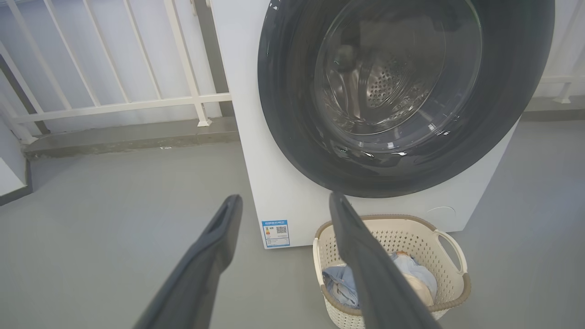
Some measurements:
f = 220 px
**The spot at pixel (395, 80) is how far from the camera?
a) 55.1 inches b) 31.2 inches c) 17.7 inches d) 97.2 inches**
c

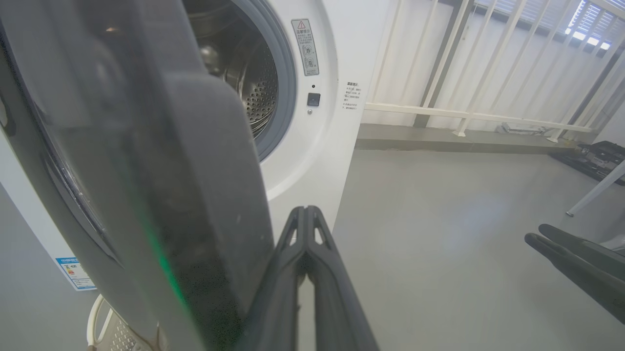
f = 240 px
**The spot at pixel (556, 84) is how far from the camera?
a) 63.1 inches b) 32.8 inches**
a

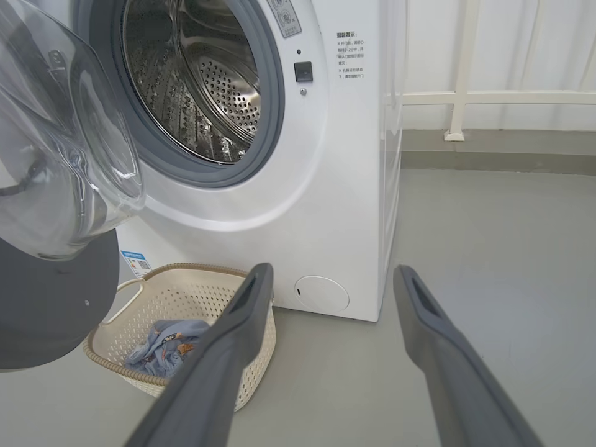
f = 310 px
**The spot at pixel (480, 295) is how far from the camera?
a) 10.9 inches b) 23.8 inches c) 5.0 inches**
b

